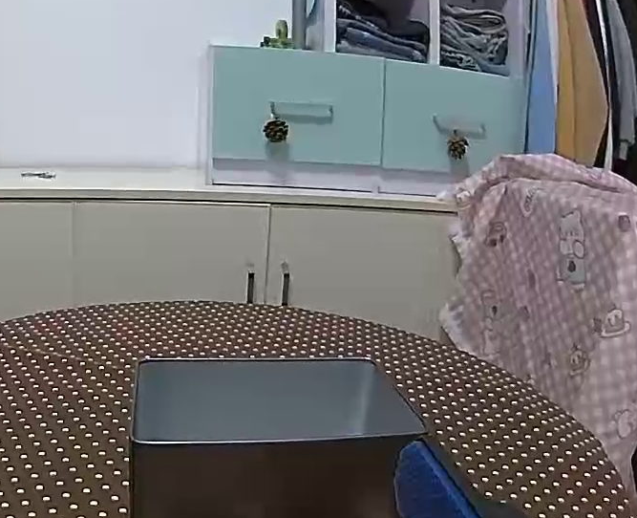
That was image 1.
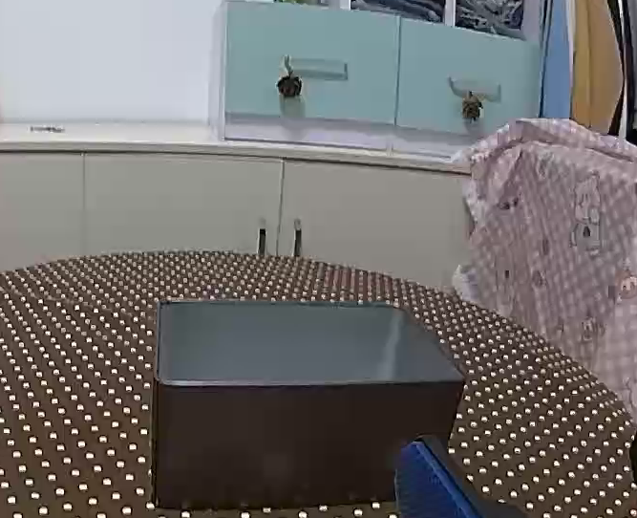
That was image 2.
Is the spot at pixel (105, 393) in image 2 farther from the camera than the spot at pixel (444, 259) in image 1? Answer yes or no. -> no
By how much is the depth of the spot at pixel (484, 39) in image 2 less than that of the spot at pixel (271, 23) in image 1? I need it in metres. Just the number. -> 0.257
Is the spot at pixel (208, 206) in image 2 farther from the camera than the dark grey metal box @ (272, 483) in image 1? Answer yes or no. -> yes
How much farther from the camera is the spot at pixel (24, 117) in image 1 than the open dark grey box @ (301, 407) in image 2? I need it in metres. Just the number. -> 1.140
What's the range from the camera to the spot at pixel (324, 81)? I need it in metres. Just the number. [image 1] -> 1.197
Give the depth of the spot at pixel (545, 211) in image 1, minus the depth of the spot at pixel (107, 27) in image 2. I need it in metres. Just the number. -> -0.319
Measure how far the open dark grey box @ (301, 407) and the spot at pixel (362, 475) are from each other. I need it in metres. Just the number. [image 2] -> 0.052
